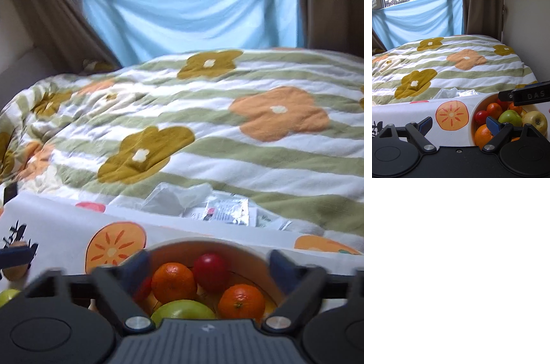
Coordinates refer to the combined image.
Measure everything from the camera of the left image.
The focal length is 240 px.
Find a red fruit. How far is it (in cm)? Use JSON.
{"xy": [212, 269], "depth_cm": 18.7}
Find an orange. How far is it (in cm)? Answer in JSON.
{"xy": [173, 282], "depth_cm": 18.4}
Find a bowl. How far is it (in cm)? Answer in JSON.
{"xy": [172, 250], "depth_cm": 20.5}
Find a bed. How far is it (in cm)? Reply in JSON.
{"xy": [236, 144], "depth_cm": 57.7}
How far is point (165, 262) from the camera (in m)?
0.20
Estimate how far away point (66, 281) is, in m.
0.08
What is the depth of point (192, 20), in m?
1.09
